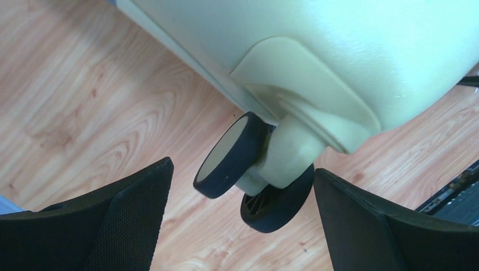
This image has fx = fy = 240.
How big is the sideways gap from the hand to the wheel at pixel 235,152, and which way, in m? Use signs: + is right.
-0.003
